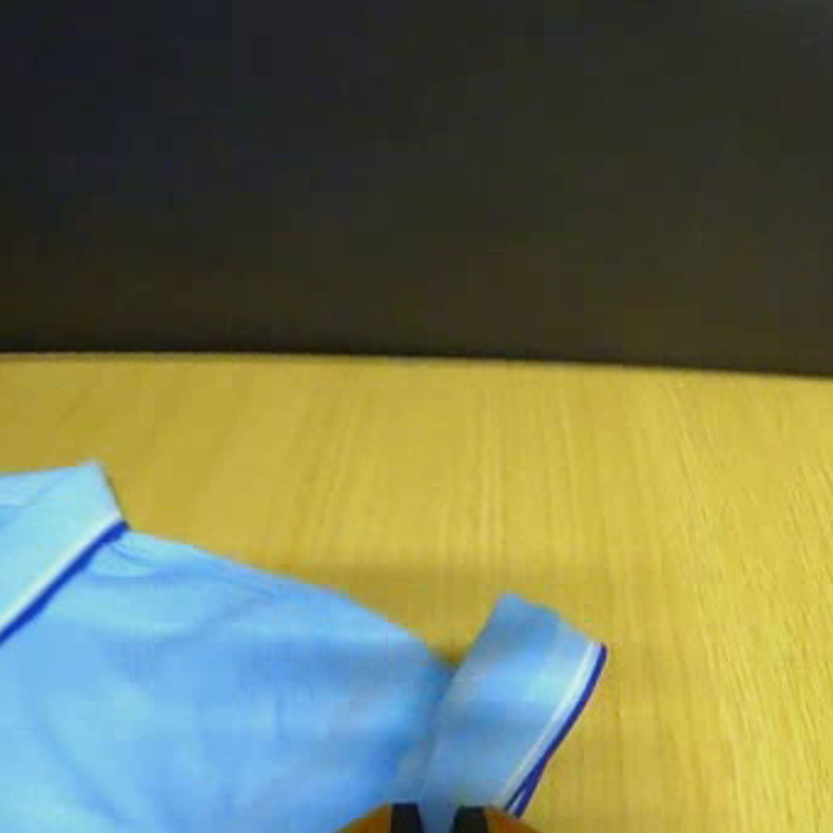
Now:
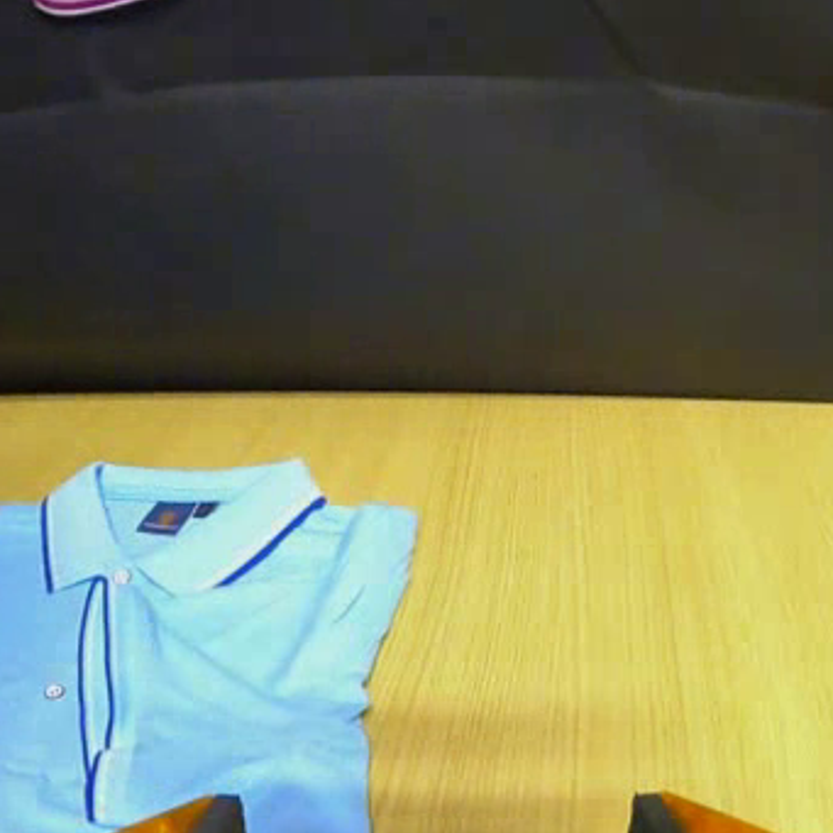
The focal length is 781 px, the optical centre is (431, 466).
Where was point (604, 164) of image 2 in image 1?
[548, 42]
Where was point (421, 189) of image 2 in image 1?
[278, 75]
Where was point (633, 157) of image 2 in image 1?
[592, 33]
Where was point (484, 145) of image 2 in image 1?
[371, 10]
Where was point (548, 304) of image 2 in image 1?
[459, 240]
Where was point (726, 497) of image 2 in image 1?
[702, 531]
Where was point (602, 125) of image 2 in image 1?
out of view
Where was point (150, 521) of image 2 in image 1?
out of view
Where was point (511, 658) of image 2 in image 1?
hidden
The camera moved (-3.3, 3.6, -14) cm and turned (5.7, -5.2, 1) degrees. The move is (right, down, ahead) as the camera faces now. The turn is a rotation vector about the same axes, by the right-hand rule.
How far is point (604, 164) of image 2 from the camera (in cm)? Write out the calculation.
In image 1: (548, 42)
Lens distortion: too large to triangulate
Depth ≈ 41.5 cm
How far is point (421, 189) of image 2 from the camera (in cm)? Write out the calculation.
In image 1: (278, 75)
Lens distortion: too large to triangulate
Depth ≈ 44.3 cm
